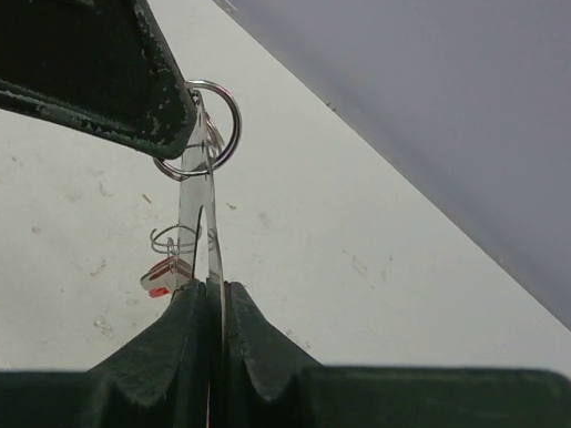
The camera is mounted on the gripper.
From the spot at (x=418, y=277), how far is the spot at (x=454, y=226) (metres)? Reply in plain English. From the spot at (x=418, y=277) to the spot at (x=454, y=226) it is 0.141 metres.
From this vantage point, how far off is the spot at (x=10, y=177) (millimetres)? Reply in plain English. The camera is separated from the spot at (x=10, y=177) by 391 millimetres.
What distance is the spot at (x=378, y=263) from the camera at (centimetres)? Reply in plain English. The spot at (x=378, y=263) appears at a camera distance of 57.4 centimetres.
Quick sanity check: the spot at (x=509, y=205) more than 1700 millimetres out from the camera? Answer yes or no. no
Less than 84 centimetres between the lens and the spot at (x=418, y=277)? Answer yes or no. yes
